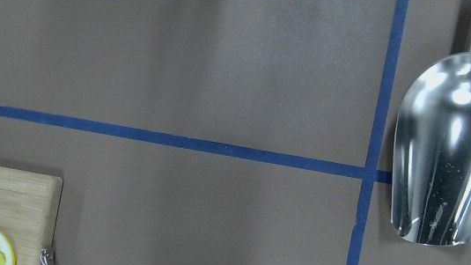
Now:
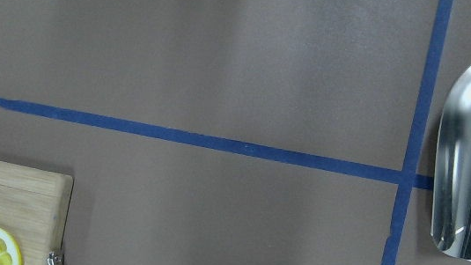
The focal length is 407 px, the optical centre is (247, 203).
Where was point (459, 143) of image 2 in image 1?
[412, 143]
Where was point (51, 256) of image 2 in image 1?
[43, 253]
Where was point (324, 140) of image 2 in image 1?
[296, 141]
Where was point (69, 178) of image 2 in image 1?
[59, 179]
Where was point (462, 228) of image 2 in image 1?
[418, 217]
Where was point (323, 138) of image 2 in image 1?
[295, 139]
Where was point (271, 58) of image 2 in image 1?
[247, 67]
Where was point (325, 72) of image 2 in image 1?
[295, 80]
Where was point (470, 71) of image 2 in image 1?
[421, 80]
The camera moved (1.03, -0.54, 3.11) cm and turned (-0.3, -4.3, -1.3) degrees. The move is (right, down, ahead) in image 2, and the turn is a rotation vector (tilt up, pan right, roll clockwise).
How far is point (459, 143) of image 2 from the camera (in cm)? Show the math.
Same point in image 1: (412, 143)
Lens distortion: small
Corrected for the turn = (412, 143) rotated by (0.3, 4.3, 1.3) degrees = (450, 143)
Disparity in x = 450 − 459 = -9 px, too small to triangulate
Depth by eye ≈ 27.9 cm
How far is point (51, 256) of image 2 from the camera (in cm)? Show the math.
Same point in image 1: (43, 253)
Lens distortion: small
Corrected for the turn = (43, 253) rotated by (0.3, 4.3, 1.3) degrees = (79, 245)
Disparity in x = 79 − 51 = 28 px
Pixels from centre = 79 − 247 = -168 px
Depth = (focal length × move right − pixels from centre × move ahead) ÷ disparity = (407 × 1.03 − (-168) × 3.11) ÷ 28 = (419.21 − (-522.48)) ÷ 28 = 941.69 ÷ 28 = 33.6 cm
